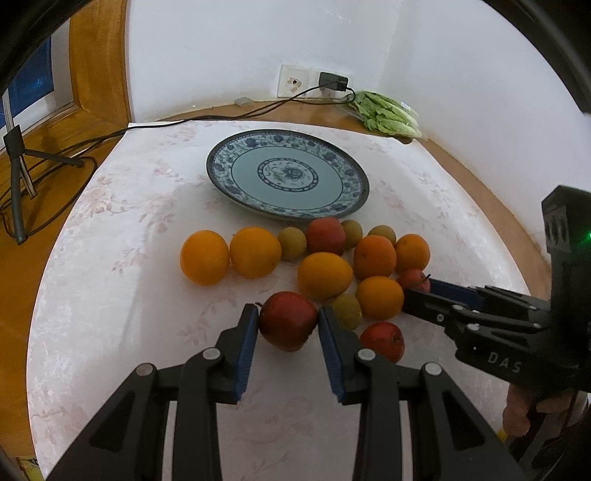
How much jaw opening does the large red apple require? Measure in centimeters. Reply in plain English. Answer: The physical width of the large red apple comes out to 2.9 cm.
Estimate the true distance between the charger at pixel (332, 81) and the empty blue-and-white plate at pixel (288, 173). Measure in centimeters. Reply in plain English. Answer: The 3D distance between the charger and the empty blue-and-white plate comes to 39.2 cm.
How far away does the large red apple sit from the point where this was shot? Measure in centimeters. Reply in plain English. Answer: The depth at the large red apple is 10.9 cm.
